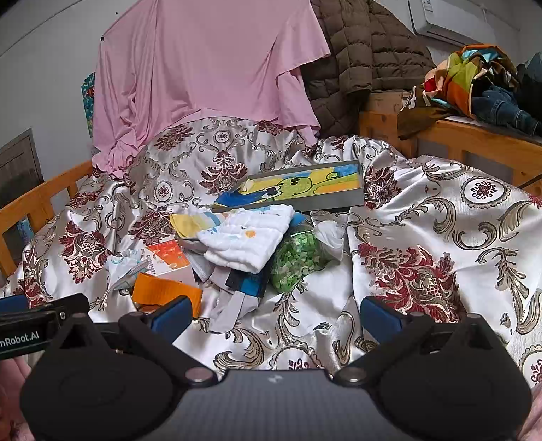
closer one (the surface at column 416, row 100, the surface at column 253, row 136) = the surface at column 416, row 100
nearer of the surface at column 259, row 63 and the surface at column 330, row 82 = the surface at column 330, row 82
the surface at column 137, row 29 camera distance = 99 centimeters
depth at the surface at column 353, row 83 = 75 centimeters
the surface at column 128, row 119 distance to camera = 115 centimeters
